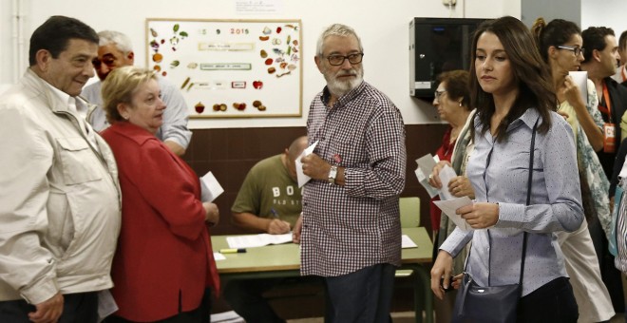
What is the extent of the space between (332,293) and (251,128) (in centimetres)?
223

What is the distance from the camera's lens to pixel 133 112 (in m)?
3.07

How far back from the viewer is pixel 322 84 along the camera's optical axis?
5.31m

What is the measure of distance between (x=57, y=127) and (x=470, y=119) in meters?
1.55

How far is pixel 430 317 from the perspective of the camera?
3904 millimetres

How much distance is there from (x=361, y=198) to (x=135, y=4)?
2715mm

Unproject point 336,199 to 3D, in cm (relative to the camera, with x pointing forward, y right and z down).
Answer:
(319, 10, 17)

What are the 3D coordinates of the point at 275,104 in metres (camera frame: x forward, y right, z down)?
(5.27, -0.28, -0.42)

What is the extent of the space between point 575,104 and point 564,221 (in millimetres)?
1773

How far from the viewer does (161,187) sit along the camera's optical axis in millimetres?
2920

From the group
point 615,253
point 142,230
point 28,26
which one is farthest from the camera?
point 28,26

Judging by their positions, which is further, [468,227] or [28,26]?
[28,26]

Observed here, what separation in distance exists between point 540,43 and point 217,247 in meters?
2.06

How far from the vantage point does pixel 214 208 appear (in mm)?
3209

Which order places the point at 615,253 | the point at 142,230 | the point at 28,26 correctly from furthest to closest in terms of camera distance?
the point at 28,26 → the point at 142,230 → the point at 615,253

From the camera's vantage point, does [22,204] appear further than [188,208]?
No

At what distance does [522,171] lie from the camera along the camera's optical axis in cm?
223

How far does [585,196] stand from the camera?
2.91m

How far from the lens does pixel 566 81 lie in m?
3.71

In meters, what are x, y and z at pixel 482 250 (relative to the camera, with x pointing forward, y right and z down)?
(2.35, 0.56, 0.29)

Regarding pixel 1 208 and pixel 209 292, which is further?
pixel 209 292

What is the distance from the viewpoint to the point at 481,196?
2.37m

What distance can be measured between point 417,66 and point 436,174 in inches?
96.1
